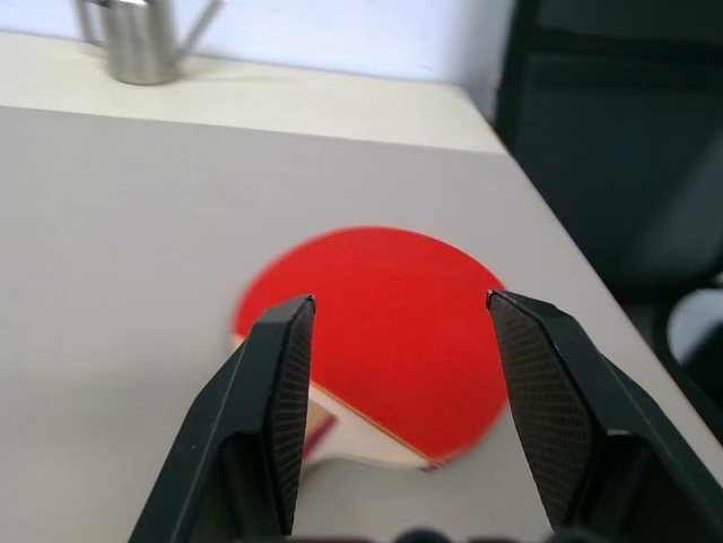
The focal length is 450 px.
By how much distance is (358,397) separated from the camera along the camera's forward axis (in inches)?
8.70

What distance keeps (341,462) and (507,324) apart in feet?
0.458

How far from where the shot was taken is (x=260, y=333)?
7.8cm

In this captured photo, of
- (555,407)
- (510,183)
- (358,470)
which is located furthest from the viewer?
(510,183)

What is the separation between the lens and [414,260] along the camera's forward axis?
31.5 centimetres

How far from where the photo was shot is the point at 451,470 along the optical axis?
208mm

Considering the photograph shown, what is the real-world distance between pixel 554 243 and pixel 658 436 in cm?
34.9

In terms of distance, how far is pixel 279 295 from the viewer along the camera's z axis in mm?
269

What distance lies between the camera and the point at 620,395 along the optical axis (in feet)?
0.212

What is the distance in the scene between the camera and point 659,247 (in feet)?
2.720

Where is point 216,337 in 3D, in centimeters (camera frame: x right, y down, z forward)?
(-8.0, 3.6, 25.3)

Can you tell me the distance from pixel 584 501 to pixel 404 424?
152mm

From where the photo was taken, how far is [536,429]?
7.9cm

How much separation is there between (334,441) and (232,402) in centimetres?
15.4

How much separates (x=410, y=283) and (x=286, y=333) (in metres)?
0.224

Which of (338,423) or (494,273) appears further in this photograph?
(494,273)

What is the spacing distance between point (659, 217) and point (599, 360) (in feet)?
2.937

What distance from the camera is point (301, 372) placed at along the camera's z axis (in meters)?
0.083

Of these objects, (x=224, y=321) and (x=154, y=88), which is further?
(x=154, y=88)

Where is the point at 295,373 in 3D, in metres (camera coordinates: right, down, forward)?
(-0.011, 0.017, 0.078)

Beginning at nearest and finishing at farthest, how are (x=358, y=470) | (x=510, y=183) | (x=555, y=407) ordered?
(x=555, y=407) < (x=358, y=470) < (x=510, y=183)

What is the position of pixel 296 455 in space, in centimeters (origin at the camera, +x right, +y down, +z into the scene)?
(-1.0, 3.1, 7.6)

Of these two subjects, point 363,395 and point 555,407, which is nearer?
point 555,407
